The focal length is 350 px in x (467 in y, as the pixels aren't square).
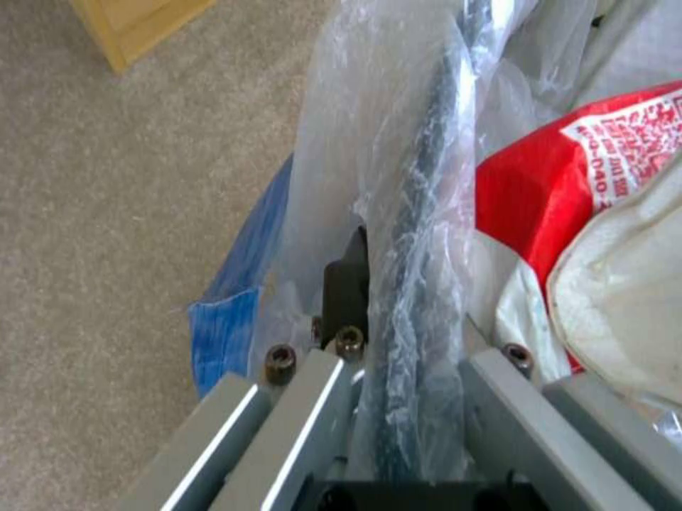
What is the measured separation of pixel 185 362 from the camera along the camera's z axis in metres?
0.390

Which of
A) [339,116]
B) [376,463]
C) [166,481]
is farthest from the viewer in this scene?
[339,116]

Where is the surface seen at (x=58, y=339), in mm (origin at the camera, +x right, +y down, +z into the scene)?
(-300, 66, 365)

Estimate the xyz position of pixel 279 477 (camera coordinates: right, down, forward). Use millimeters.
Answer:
(-11, 31, 65)

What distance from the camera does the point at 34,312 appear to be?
365mm

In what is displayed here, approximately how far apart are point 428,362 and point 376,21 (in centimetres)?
10.5

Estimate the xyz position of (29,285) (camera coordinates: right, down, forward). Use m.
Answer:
(-0.333, 0.023, 0.368)

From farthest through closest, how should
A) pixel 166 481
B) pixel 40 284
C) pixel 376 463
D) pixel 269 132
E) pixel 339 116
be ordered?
pixel 269 132 > pixel 40 284 > pixel 339 116 > pixel 376 463 > pixel 166 481

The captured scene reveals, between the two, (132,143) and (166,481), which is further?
(132,143)

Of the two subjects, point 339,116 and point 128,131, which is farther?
point 128,131

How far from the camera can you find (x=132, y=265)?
1.300ft

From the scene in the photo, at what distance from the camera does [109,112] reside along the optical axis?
0.423m

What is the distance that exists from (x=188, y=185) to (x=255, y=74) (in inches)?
5.93

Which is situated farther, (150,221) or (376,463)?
(150,221)

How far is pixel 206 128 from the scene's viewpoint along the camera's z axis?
0.447 meters

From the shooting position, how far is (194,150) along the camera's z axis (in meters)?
0.439

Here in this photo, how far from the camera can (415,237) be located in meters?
0.098

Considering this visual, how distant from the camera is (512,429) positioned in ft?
0.246

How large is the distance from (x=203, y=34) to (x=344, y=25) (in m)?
0.399

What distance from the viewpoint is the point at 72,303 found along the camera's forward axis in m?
0.375

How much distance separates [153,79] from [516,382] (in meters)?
0.499

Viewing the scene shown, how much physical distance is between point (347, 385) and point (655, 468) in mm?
64

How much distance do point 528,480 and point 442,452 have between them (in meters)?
0.023
